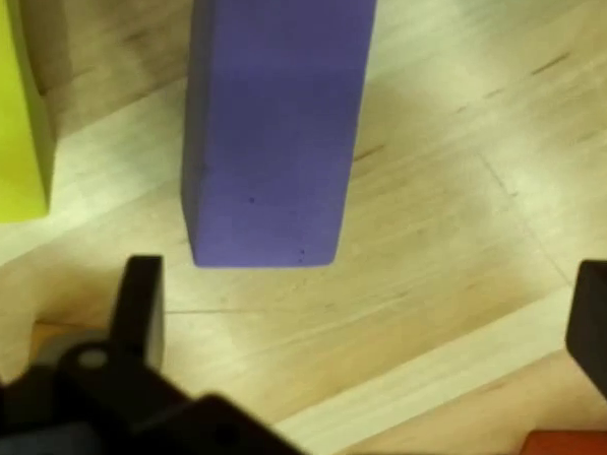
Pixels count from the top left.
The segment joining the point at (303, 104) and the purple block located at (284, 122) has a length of 0.6 cm.
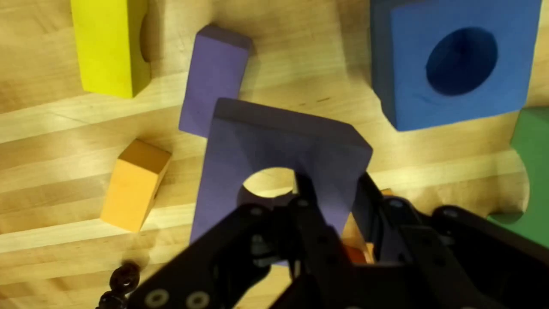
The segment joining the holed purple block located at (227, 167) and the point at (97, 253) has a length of 31.6 cm.
